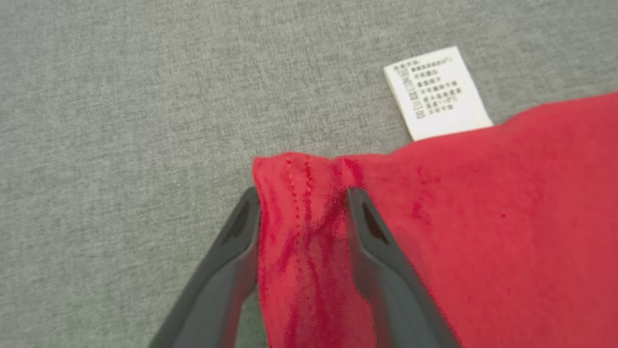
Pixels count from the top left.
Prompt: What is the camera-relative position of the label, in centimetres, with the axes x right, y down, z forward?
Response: (4.4, -3.1, 10.9)

